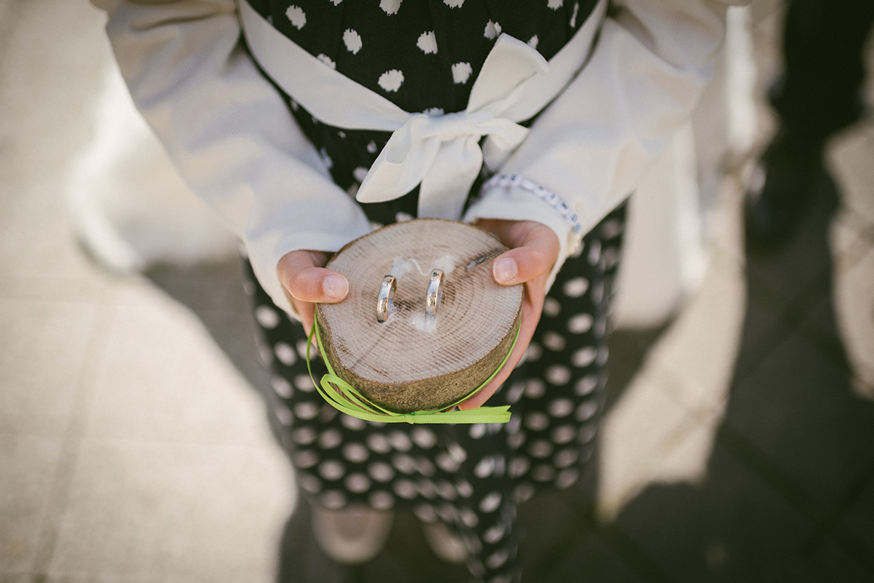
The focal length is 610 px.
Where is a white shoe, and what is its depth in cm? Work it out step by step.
Position in the image: (351, 533)
Endpoints: (313, 530), (388, 533)
Size in pixels = √((388 − 313)² + (533 − 530)²) = 75 px
Physical size ≈ 6.4 cm
Depth = focal length × physical size / size in pixels = 610 × 6.4 / 75 = 52.1 cm
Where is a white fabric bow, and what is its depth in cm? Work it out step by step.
Position in the image: (440, 159)
Endpoints: (355, 196), (520, 126)
Size in pixels = √((520 − 355)² + (196 − 126)²) = 179 px
Physical size ≈ 9.6 cm
Depth = focal length × physical size / size in pixels = 610 × 9.6 / 179 = 32.7 cm
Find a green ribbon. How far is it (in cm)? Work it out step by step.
Position in the image: (380, 415)
Endpoints: (314, 383), (508, 413)
Size in pixels = √((508 − 314)² + (413 − 383)²) = 196 px
Physical size ≈ 9.2 cm
Depth = focal length × physical size / size in pixels = 610 × 9.2 / 196 = 28.6 cm
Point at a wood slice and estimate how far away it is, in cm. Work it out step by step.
Position in the image: (411, 332)
Endpoints: (353, 385), (494, 238)
Size in pixels = √((494 − 353)² + (385 − 238)²) = 204 px
Physical size ≈ 9.5 cm
Depth = focal length × physical size / size in pixels = 610 × 9.5 / 204 = 28.4 cm
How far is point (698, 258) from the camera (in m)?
0.636
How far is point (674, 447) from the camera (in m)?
0.583
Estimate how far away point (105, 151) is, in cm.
64.4
